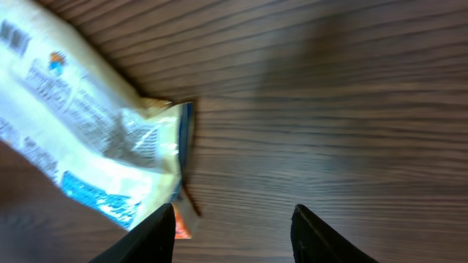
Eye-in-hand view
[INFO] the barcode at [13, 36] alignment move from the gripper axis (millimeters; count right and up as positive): (-164, 62)
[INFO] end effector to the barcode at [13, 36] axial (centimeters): 11.7
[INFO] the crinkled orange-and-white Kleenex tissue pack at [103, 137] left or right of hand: left
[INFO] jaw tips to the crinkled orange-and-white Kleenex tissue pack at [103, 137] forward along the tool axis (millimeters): 93
